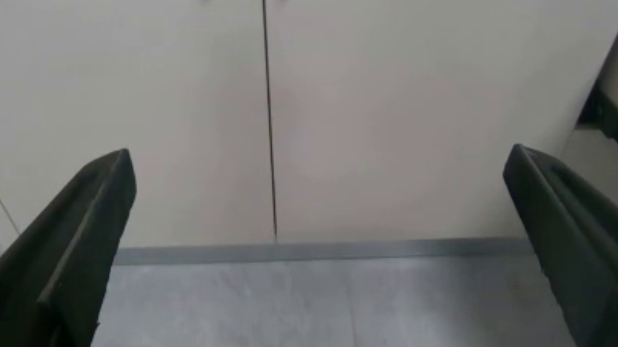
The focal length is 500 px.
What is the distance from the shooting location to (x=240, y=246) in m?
0.915

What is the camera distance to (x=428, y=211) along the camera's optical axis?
81.4 centimetres

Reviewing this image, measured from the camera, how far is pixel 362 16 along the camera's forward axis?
575 mm

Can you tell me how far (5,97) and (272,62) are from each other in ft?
1.097

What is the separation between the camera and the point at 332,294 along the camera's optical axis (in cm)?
90.2

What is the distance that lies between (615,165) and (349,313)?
1.576 ft

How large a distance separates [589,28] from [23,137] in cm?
72.4

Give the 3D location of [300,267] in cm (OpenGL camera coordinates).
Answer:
(-1.6, -17.9, -94.0)

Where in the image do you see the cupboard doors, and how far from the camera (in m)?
[272,59], 0.603 m

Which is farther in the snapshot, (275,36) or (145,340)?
(145,340)

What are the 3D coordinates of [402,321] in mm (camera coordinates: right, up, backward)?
(161, -257, -862)

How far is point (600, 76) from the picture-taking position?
2.214 feet

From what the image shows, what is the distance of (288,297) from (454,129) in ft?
1.374

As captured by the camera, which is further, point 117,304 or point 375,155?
point 117,304

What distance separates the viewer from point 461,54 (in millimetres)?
620

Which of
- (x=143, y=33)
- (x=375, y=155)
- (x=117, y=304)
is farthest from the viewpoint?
(x=117, y=304)

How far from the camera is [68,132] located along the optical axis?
2.120 feet

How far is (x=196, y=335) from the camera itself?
83.3 centimetres
